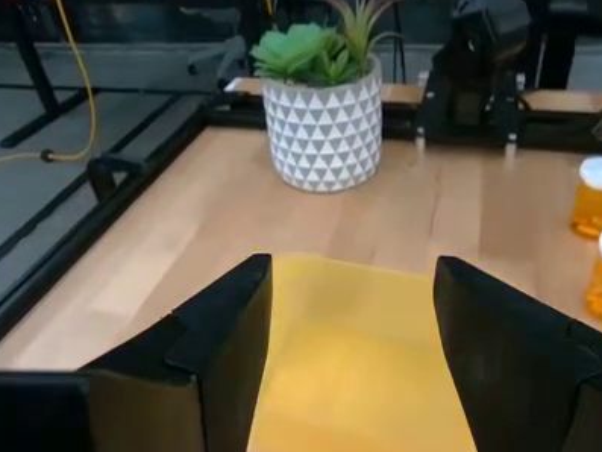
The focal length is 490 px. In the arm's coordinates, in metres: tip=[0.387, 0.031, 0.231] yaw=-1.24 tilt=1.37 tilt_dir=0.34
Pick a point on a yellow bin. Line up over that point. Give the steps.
Yellow bin: at (344, 358)
Where the gripper would land: below the picture
Gap right in the picture ~ 0.002 m
Gap up in the picture ~ 0.169 m
Picture right, in the arm's axes = (cos(yaw), sin(yaw)) = (cos(-1.24), sin(-1.24)) = (0.325, -0.946)
Picture up, in the arm's axes = (-sin(yaw), cos(yaw)) = (0.946, 0.325)
Move = gap right * picture right + gap up * picture up = 0.002 * (0.325, -0.946) + 0.169 * (0.946, 0.325) = (0.161, 0.053) m
New position = tip + move = (0.387, 0.031) + (0.161, 0.053) = (0.548, 0.084) m
Length of the move = sqrt(0.161**2 + 0.053**2) = 0.169 m
Lined up before moving (within 0.02 m)? 0.169 >= 0.02, so no
